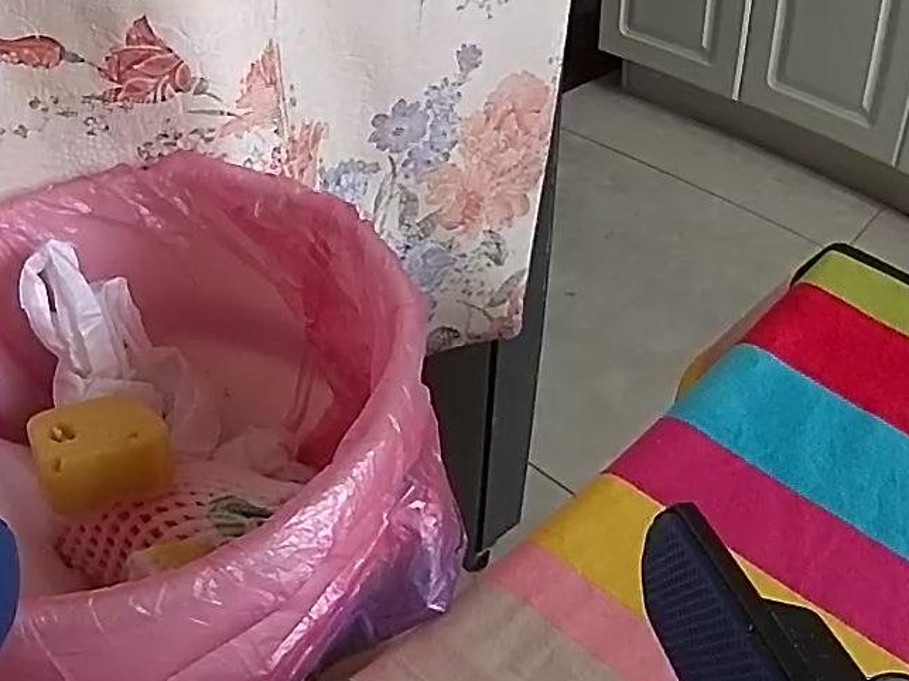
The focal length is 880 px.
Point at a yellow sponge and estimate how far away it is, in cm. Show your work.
Position in the image: (101, 452)
Edges: (37, 469), (169, 436)
Size in the image = sqrt((169 - 37)^2 + (469 - 436)^2) = 136 px
True size ≈ 5.3 cm
Depth = focal length * true size / size in the image = 880 * 5.3 / 136 = 34.3 cm
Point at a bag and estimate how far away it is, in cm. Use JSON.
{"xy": [250, 273], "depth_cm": 39.5}
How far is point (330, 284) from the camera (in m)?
0.359
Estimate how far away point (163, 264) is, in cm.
40.9
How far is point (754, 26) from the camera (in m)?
1.583
